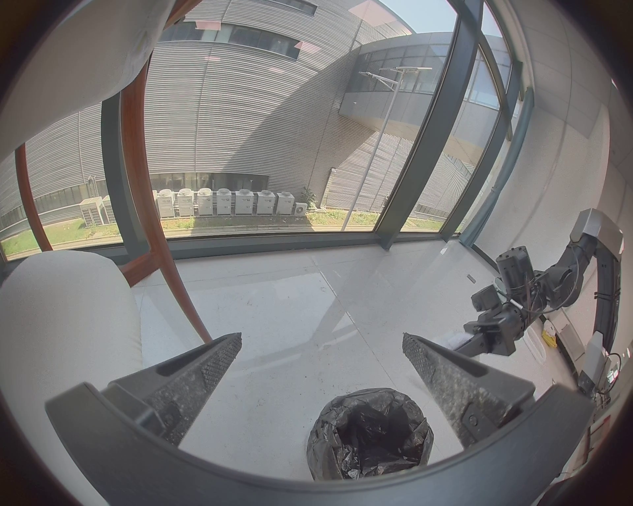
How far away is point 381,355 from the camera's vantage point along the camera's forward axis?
0.60 m

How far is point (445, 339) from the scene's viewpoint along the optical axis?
2.366 feet

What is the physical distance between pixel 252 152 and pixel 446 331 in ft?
4.26

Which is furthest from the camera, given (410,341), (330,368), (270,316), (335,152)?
(335,152)

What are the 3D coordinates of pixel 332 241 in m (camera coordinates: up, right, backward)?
(0.077, 0.101, -1.060)

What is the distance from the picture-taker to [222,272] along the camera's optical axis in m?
0.70

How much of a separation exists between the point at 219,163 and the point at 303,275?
2.014 feet

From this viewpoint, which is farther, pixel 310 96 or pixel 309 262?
pixel 309 262

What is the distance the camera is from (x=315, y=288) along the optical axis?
0.79 m

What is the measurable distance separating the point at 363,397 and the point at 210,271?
0.72m

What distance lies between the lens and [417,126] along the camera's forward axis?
0.84 metres

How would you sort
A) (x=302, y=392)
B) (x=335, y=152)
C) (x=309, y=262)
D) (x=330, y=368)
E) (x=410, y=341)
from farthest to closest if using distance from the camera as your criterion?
(x=309, y=262) → (x=335, y=152) → (x=330, y=368) → (x=302, y=392) → (x=410, y=341)

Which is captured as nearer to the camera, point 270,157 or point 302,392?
point 302,392

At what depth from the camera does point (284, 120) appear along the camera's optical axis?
56.7cm

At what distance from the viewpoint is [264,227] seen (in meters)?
0.86

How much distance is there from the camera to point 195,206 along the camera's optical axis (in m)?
0.62

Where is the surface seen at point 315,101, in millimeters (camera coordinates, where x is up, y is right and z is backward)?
(620, -4, -557)

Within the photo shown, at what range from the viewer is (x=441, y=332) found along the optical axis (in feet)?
2.49

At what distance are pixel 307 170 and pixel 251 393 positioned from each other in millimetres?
885

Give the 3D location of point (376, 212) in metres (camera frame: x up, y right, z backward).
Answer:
(0.299, 0.440, -1.194)

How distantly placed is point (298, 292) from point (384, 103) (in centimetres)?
102.7

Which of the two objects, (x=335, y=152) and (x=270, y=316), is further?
(x=335, y=152)

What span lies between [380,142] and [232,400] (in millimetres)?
1268
